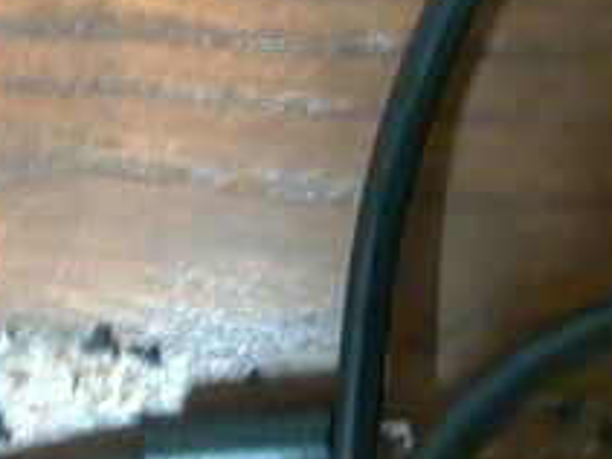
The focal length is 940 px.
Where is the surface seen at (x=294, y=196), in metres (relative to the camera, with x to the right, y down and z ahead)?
(-0.001, -0.003, 0.097)

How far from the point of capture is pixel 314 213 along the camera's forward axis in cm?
9.7

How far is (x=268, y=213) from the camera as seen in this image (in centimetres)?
9.8

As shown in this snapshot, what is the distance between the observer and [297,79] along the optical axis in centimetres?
9.6

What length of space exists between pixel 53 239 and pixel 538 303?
5.2 centimetres

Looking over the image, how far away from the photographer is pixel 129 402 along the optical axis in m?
0.10

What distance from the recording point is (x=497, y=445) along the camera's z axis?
93 millimetres

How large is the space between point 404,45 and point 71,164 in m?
0.04

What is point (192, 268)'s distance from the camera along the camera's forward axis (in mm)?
100

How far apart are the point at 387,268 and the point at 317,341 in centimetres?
1.1

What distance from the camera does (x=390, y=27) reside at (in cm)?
9.3

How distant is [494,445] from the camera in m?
0.09

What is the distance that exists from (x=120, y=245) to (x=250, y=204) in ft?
0.05

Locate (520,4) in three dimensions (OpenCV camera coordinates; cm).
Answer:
(2.0, -2.1, 8.9)

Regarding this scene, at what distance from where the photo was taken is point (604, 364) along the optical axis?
9.0 centimetres

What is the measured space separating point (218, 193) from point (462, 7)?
0.101 feet

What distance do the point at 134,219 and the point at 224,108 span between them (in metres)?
0.02

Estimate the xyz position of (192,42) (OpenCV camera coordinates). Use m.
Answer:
(-0.012, -0.019, 0.098)
